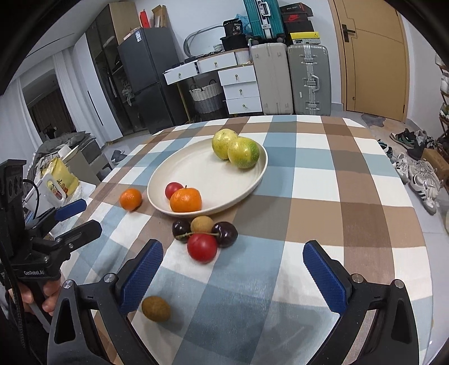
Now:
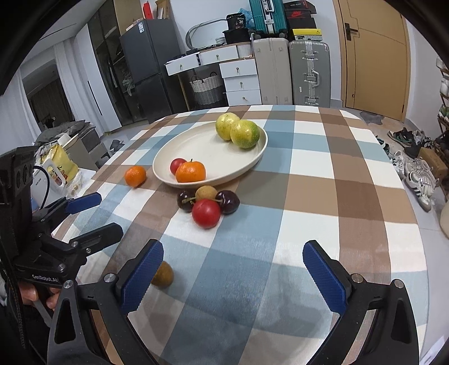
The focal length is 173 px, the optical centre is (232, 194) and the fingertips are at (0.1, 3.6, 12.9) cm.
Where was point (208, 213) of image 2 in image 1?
[203, 248]
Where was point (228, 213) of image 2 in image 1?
[225, 246]
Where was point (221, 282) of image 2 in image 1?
[219, 318]
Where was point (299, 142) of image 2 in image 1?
[302, 158]
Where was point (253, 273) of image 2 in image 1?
[252, 311]
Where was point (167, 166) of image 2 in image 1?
[162, 190]
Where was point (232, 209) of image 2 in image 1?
[230, 242]
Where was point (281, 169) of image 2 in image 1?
[282, 191]
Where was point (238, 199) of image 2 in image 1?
[236, 231]
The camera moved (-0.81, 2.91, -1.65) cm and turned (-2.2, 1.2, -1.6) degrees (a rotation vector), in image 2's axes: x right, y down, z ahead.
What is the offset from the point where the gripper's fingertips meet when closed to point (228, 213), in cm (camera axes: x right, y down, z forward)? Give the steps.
Match in image 1: (225, 246)
Lens distortion: small
Without the rotation = (225, 246) rotated by (2.2, -1.2, 1.6) degrees = (220, 239)
Disparity in y = 239 - 213 = 26 px
Pixels from centre = 239 - 194 = 45 px
Depth = (focal length * move down - pixels from centre * move ahead) / disparity = (173 * 2.91 - 45 * (-1.65)) / 26 = (503.43 - (-74.25)) / 26 = 577.68 / 26 = 22.2 cm
Right of the camera = (x - centre x) * depth / focal length = (228 - 232) * 22.2 / 173 = -0.5 cm
Down from the camera = (y - centre y) * depth / focal length = (213 - 194) * 22.2 / 173 = 2.4 cm
Offset = (right, down, depth) - fingertips = (-0.5, 2.4, 22.2) - (0.1, 3.6, 12.9) = (-0.6, -1.2, 9.3) cm
Would closing now pinch that exact spot? no
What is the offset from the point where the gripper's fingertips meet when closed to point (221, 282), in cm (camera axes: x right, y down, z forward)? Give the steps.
Match in image 1: (219, 318)
Lens distortion: too large to triangulate
Estimated depth ~ 15.8 cm
Right of the camera ~ -1.2 cm
Down from the camera ~ 8.9 cm
Offset = (right, down, depth) - fingertips = (-1.2, 8.9, 15.8) - (0.1, 3.6, 12.9) = (-1.3, 5.3, 2.9) cm
Would closing now pinch that exact spot? no
